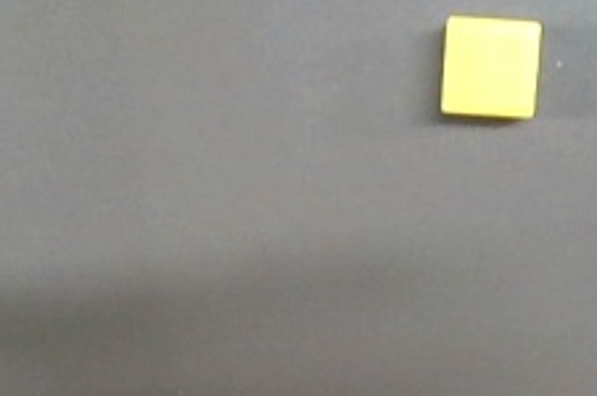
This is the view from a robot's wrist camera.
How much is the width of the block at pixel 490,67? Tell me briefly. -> Best guess: 0.057 meters.
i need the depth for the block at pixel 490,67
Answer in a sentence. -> It's about 0.562 meters away.
